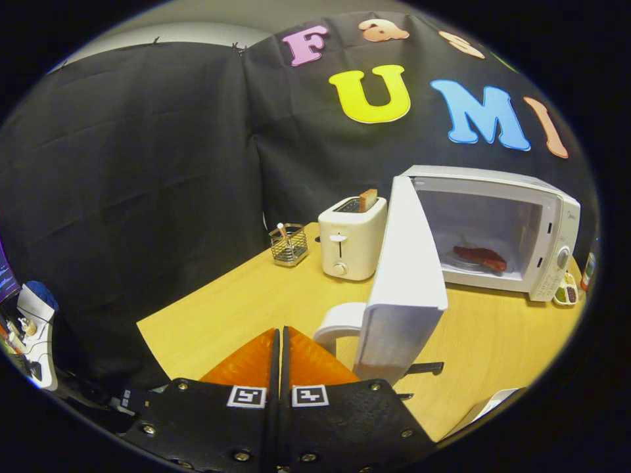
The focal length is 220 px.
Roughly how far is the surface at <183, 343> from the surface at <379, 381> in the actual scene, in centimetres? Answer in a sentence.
The surface at <379, 381> lies at a distance from the surface at <183, 343> of about 39.8 centimetres.
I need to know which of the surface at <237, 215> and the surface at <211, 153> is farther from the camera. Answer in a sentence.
Comparing how far the surface at <237, 215> and the surface at <211, 153> are from the camera, the farther is the surface at <237, 215>.
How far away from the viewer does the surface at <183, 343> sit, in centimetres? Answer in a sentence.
Relative to the camera, the surface at <183, 343> sits at a depth of 30.4 centimetres.
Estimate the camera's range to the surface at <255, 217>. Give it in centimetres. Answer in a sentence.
Along the camera's viewing axis, the surface at <255, 217> is 99.3 centimetres out.
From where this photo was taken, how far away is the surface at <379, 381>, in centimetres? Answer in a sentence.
From where the picture was taken, the surface at <379, 381> is about 6.8 centimetres away.
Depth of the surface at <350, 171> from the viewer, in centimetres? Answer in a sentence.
The camera depth at the surface at <350, 171> is 78.9 centimetres.
